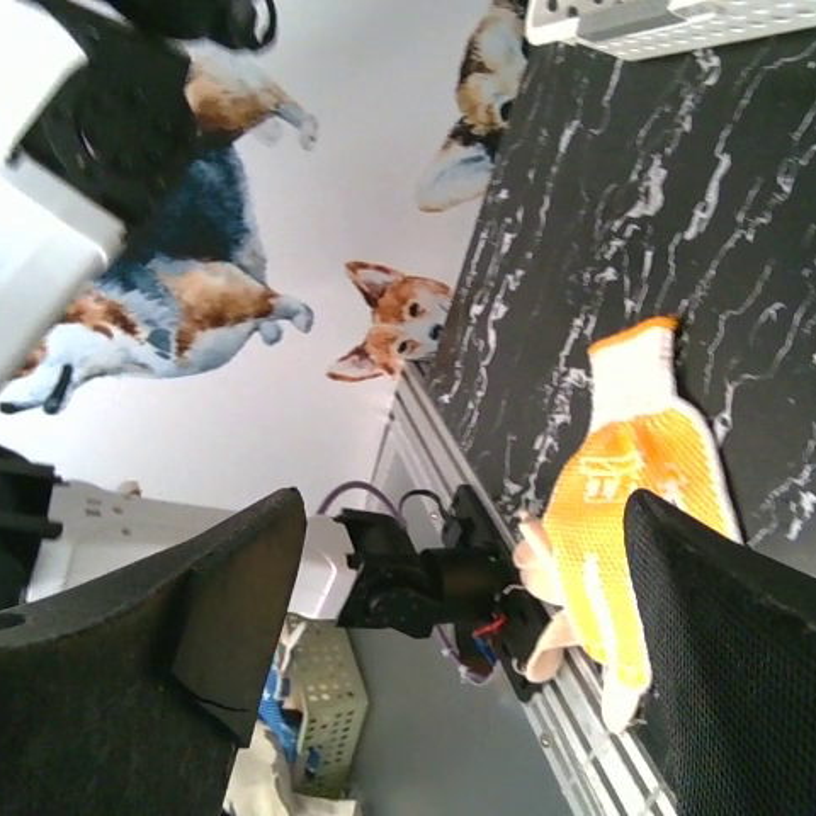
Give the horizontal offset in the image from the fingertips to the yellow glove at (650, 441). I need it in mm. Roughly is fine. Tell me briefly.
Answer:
110 mm to the right.
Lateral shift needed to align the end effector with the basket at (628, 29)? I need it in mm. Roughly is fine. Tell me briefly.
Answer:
82 mm to the right, roughly.
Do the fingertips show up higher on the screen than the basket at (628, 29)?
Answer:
No.
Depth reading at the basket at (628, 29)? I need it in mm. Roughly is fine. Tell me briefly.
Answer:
350 mm, roughly.
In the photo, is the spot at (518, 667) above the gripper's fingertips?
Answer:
No.
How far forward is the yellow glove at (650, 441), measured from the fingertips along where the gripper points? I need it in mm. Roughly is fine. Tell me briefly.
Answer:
174 mm along the approach axis.
